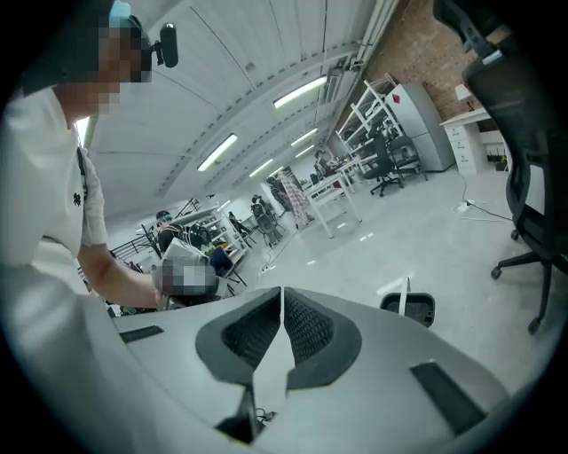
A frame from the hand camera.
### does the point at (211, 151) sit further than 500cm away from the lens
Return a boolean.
false

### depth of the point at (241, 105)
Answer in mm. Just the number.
1855

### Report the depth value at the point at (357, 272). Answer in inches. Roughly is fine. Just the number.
42

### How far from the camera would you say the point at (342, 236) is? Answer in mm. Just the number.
1804

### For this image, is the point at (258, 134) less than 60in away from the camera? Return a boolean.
false

